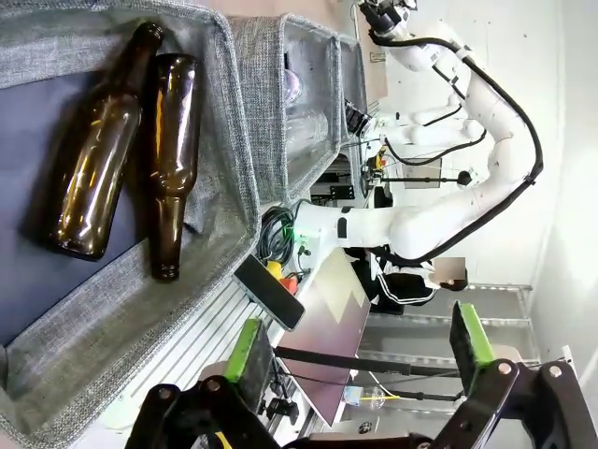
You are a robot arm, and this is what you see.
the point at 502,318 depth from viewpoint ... 333.8 centimetres.
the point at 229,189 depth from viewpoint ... 32.9 centimetres.
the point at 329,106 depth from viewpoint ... 57.9 centimetres.
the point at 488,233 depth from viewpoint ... 334.6 centimetres.
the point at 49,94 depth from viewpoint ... 18.0 centimetres.
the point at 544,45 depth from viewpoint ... 224.3 centimetres.
